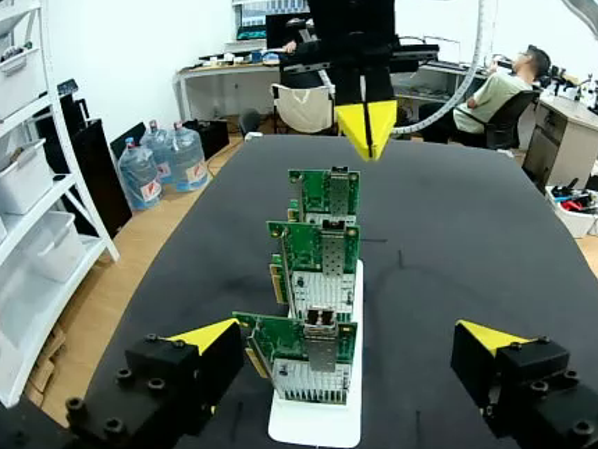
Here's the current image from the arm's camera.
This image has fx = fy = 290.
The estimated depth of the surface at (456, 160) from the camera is 58 cm.
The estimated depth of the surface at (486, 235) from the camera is 39 cm.
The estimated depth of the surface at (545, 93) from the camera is 138 cm.
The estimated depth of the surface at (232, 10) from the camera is 280 cm.
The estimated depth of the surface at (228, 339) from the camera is 10 cm.
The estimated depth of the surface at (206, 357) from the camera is 8 cm.
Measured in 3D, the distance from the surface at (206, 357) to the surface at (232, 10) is 387 cm.
